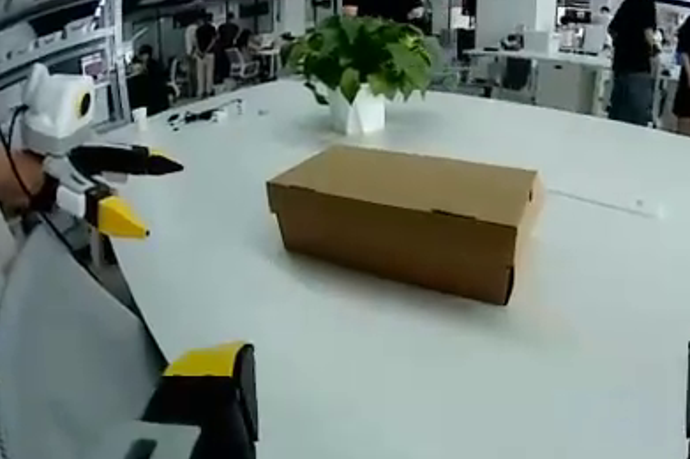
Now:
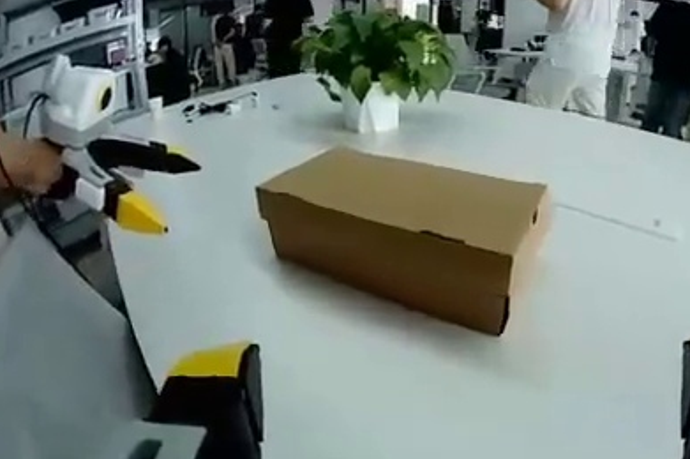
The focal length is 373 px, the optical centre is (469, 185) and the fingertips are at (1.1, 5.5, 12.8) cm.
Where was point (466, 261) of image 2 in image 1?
[474, 237]
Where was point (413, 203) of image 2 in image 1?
[422, 188]
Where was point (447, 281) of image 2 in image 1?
[456, 257]
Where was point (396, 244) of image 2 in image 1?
[406, 227]
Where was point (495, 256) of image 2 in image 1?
[503, 229]
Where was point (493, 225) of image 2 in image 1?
[494, 204]
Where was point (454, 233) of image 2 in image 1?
[464, 211]
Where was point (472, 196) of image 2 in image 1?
[472, 181]
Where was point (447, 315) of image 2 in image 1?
[454, 289]
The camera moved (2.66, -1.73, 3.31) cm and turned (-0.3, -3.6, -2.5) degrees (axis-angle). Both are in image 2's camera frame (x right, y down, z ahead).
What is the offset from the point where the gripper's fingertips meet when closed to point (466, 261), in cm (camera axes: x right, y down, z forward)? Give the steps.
Same point in image 1: (474, 237)
Lens distortion: small
With the camera's turn undone = (474, 237) rotated by (0.3, 3.6, 2.5) degrees = (495, 236)
Parallax in x = 495 - 466 = 29 px
Pixels from centre = 495 - 469 = 26 px
Depth = (focal length * move right - pixels from centre * move ahead) / parallax = (373 * 2.66 - 26 * 3.31) / 29 = (992.18 - 86.06) / 29 = 906.12 / 29 = 31.2 cm
Right of the camera = (x - centre x) * depth / focal length = (466 - 469) * 31.2 / 373 = -0.3 cm
Down from the camera = (y - centre y) * depth / focal length = (261 - 185) * 31.2 / 373 = 6.4 cm
Offset = (right, down, depth) - fingertips = (-0.3, 6.4, 31.2) - (1.1, 5.5, 12.8) = (-1.4, 0.9, 18.4) cm
Between the fingers? no
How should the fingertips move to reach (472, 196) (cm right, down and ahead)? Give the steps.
Same point in image 1: (472, 181)
Lens distortion: small
With the camera's turn undone = (472, 181) rotated by (0.3, 3.6, 2.5) degrees = (496, 180)
Parallax in x = 496 - 472 = 24 px
Pixels from centre = 496 - 469 = 27 px
Depth = (focal length * move right - pixels from centre * move ahead) / parallax = (373 * 2.66 - 27 * 3.31) / 24 = (992.18 - 89.37) / 24 = 902.81 / 24 = 37.6 cm
Right of the camera = (x - centre x) * depth / focal length = (472 - 469) * 37.6 / 373 = 0.3 cm
Down from the camera = (y - centre y) * depth / focal length = (196 - 185) * 37.6 / 373 = 1.1 cm
Offset = (right, down, depth) - fingertips = (0.3, 1.1, 37.6) - (1.1, 5.5, 12.8) = (-0.8, -4.4, 24.8) cm
Between the fingers? no
